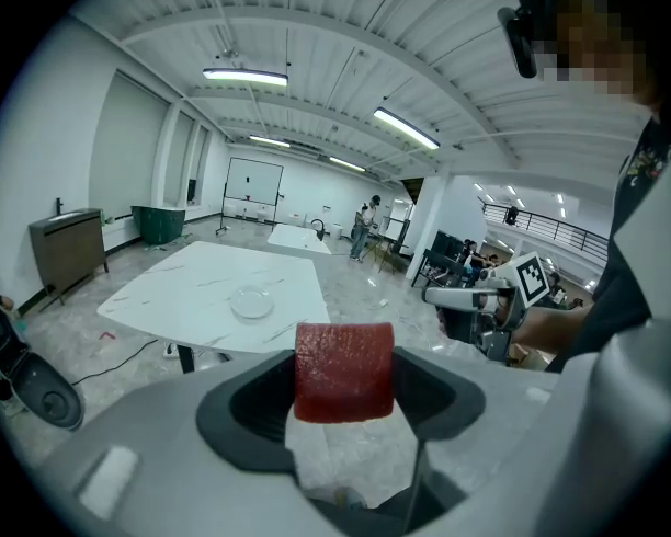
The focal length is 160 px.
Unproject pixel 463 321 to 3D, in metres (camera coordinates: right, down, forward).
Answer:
(0.180, 0.076, 0.192)

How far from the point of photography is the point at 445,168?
9.968ft

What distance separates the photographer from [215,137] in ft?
11.752

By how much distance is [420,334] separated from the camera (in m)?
1.786

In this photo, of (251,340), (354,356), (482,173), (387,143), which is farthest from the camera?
(387,143)

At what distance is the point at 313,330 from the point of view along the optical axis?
0.338ft

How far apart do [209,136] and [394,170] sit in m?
5.760

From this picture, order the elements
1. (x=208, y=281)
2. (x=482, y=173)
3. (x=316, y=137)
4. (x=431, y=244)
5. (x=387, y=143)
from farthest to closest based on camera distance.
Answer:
(x=316, y=137), (x=431, y=244), (x=387, y=143), (x=482, y=173), (x=208, y=281)

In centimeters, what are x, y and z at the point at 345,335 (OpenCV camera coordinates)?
(0.7, 4.4, 10.3)

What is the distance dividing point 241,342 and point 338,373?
1.208ft

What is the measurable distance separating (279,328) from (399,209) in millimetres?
5725

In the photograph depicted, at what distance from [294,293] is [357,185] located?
577.6 cm

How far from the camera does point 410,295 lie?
282.4cm

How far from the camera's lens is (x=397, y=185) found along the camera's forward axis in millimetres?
5486

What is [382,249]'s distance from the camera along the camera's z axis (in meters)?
4.970

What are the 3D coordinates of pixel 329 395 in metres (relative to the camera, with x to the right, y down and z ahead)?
(-0.004, 0.084, 0.094)

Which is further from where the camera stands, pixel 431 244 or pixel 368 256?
pixel 368 256

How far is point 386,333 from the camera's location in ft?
0.346

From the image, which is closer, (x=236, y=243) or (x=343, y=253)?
(x=236, y=243)

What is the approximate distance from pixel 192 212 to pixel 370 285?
196.09 inches

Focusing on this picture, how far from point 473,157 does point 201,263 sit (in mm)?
4220

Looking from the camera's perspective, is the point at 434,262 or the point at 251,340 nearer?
the point at 251,340

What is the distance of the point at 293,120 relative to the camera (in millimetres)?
3205
